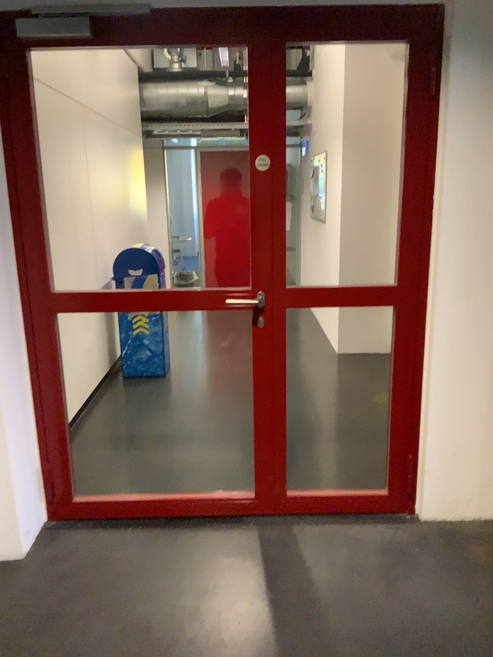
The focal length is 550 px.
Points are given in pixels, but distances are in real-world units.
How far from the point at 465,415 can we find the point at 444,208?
92 centimetres

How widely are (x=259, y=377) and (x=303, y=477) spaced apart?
0.80m

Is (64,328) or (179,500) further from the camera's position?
(64,328)

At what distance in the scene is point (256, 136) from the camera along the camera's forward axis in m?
2.19

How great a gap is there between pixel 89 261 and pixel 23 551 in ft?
7.87

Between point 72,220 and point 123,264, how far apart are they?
0.78 metres

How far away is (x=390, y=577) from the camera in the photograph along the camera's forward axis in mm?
2162

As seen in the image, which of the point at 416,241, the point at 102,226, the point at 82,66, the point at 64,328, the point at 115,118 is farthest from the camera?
the point at 115,118

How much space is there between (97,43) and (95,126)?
2308 mm

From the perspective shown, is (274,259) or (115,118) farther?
(115,118)

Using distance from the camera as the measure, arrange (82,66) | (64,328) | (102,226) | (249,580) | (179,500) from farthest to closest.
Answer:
(102,226), (82,66), (64,328), (179,500), (249,580)

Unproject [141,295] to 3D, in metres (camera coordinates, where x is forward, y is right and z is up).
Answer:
(2.37, -0.46, 0.14)

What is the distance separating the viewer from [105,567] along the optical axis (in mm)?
2256

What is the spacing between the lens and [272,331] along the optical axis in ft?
7.87

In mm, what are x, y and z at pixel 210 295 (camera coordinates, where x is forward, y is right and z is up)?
(2404, -162, 138)

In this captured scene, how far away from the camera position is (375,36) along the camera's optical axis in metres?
2.11

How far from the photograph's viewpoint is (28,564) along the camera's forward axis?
2289mm

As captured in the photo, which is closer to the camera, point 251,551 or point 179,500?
point 251,551

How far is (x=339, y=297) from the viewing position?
2412 millimetres

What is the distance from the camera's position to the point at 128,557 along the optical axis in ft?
7.60

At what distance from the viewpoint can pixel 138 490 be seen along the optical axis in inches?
111

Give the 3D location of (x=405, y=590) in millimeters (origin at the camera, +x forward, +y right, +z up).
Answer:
(2092, 603, -1006)

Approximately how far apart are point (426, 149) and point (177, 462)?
2.10 meters
